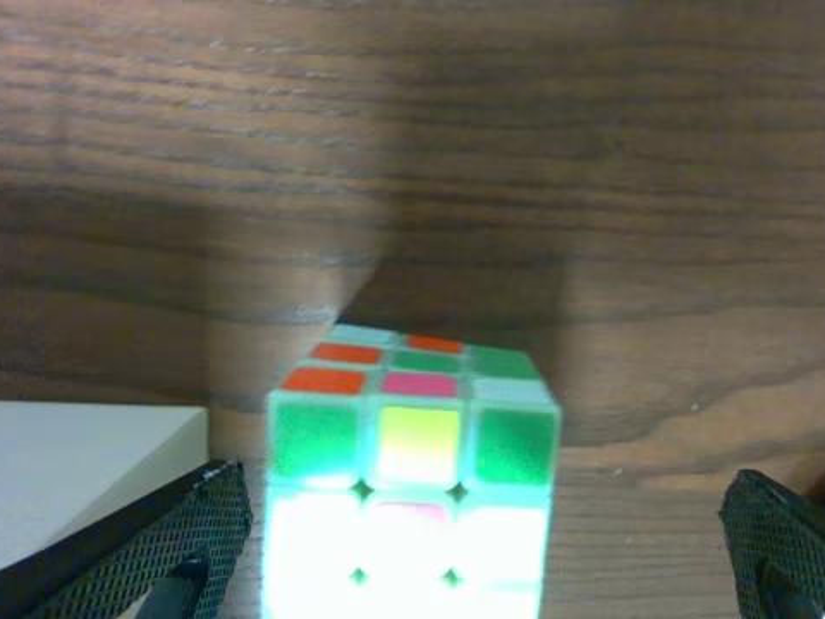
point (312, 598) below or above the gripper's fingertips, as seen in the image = Below.
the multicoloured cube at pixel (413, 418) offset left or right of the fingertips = 12mm to the left.
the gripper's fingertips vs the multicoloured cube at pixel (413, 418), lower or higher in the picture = Lower.
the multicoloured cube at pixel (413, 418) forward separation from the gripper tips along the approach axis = 15mm.
